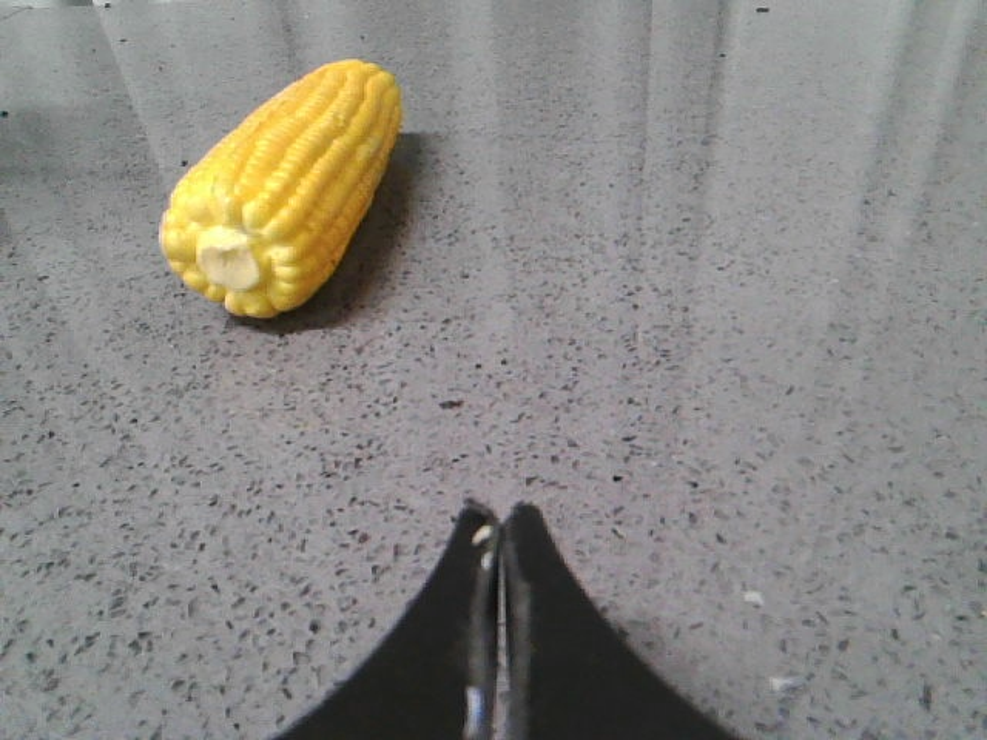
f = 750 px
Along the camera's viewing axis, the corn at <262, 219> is 21.1 cm out.
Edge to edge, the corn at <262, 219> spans 4.8 cm.
